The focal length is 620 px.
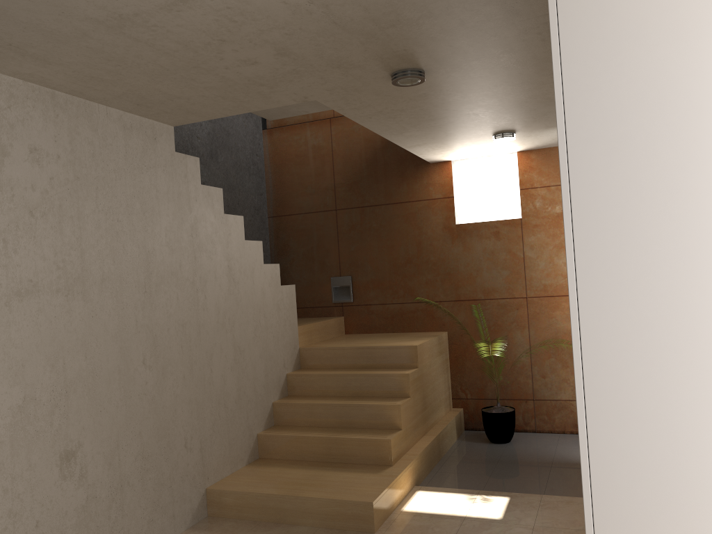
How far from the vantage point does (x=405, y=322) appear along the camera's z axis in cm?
596

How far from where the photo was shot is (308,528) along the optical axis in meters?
3.66

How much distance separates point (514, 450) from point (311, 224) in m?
2.91

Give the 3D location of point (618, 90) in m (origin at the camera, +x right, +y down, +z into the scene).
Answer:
(0.66, -0.45, 1.56)

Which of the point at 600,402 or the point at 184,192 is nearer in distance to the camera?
the point at 600,402

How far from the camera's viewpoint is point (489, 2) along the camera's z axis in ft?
7.80

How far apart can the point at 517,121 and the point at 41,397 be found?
3.43 meters

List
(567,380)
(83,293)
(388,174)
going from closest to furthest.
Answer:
(83,293)
(567,380)
(388,174)

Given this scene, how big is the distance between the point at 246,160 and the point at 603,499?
521cm

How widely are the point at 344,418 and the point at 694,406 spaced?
3.31 m

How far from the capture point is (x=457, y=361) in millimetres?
5774

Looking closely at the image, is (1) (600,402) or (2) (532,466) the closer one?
(1) (600,402)

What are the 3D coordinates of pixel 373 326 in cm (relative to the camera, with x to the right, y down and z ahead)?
(17, 59, 608)

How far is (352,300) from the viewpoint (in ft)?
20.2

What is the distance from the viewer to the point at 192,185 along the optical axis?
13.3 feet

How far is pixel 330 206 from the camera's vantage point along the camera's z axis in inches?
246

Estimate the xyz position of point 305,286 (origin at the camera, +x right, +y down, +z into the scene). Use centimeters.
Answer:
(-52, 20, 636)

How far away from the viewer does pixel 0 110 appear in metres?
2.78

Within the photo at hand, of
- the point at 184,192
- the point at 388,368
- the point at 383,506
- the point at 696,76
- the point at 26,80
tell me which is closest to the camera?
the point at 696,76

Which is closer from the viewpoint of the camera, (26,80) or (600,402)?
(600,402)

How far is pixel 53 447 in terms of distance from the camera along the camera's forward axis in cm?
292

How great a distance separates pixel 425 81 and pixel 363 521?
2.50 m

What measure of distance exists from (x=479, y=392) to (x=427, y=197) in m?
1.88
